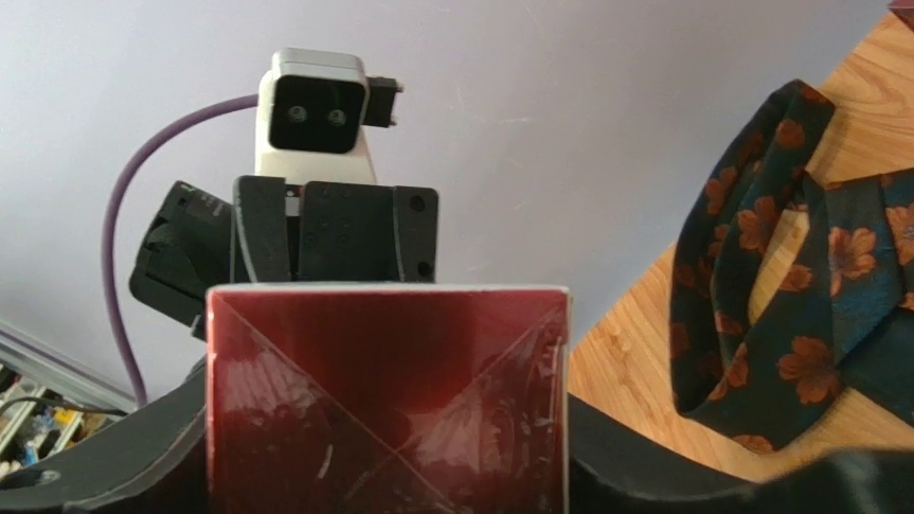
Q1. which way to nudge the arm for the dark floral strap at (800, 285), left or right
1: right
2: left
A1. 1

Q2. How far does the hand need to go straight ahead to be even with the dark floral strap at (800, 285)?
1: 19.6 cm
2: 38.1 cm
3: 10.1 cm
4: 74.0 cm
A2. 1

